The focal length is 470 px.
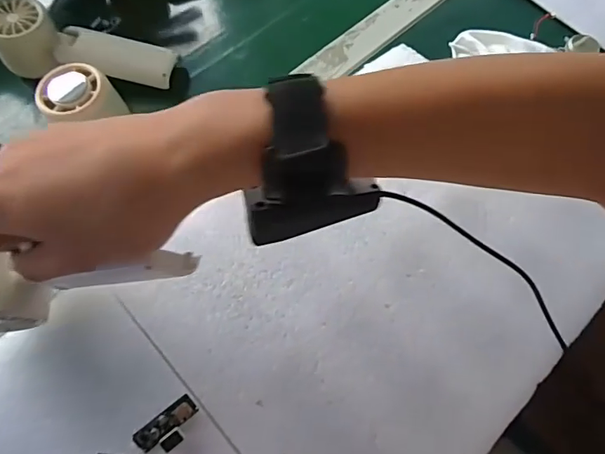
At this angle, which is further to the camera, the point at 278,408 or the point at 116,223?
the point at 278,408

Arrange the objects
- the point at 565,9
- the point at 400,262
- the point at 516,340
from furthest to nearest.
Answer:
the point at 565,9, the point at 400,262, the point at 516,340

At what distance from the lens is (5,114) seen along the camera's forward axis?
512 millimetres

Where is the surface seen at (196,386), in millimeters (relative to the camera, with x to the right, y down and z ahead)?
(-65, 103, 329)

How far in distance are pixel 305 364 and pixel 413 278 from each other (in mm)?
96

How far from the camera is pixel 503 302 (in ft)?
1.057

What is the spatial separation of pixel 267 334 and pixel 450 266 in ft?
0.459

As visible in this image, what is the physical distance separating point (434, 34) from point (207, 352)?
1.245ft

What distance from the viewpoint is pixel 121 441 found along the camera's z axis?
1.058ft

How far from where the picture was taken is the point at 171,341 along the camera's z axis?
0.345 meters

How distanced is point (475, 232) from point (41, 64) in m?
0.435

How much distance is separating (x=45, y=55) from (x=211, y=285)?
300 mm

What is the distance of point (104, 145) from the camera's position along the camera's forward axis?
0.211m

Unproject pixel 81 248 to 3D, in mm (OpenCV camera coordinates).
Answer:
(-98, 9, 234)

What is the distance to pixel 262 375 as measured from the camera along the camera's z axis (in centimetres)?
32.9

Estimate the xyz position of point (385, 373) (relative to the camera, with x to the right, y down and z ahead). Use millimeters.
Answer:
(58, 98, 320)

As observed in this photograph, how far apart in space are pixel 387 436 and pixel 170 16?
559 mm

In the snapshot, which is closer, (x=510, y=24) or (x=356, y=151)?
(x=356, y=151)

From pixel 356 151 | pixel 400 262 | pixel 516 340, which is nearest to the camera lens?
pixel 356 151

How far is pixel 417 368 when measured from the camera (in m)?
0.320

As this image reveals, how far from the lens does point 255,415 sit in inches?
12.55

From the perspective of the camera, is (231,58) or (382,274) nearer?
(382,274)

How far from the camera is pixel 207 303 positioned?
35.2 cm
